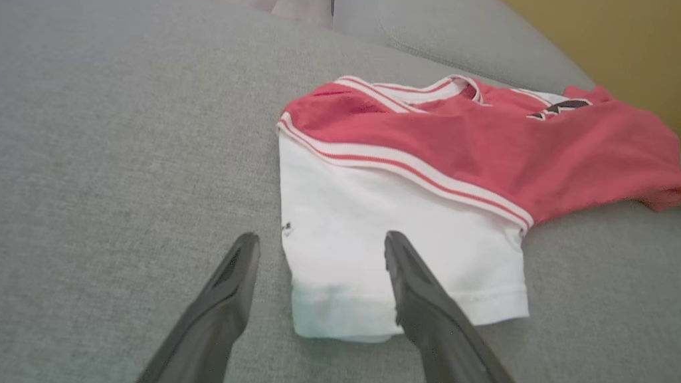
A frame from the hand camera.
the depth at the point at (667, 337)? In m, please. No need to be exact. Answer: About 0.19m.
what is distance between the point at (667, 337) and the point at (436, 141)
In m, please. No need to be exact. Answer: About 0.18m.
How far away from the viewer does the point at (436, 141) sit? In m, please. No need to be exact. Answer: About 0.20m.
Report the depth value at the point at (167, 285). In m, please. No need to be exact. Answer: About 0.12m.
